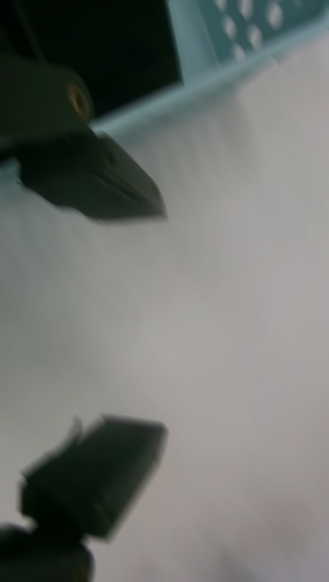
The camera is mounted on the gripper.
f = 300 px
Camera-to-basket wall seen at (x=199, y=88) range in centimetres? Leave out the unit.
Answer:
11.6
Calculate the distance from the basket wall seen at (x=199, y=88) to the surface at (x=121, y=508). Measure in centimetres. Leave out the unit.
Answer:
14.1
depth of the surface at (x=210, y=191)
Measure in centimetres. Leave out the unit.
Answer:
21.7
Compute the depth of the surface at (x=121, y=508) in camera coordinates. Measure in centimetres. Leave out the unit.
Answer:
7.2
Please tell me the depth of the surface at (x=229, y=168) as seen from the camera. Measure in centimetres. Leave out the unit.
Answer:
21.8
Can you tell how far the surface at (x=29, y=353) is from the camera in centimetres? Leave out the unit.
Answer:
20.2
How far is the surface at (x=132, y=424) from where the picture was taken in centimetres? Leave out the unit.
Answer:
9.6
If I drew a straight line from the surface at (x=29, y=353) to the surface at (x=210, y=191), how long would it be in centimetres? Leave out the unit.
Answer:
17.1
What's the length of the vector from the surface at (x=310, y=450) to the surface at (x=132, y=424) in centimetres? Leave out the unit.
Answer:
28.2
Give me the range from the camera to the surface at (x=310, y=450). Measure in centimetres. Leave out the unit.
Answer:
29.8
